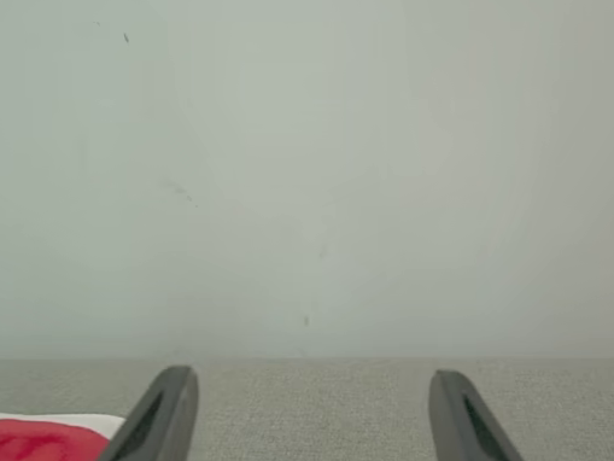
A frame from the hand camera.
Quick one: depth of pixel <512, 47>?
590mm from the camera.
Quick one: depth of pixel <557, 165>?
621mm from the camera.
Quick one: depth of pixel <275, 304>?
728mm from the camera.
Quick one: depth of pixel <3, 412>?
415mm from the camera.
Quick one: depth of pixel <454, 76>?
606mm from the camera.
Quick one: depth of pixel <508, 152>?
624mm from the camera.
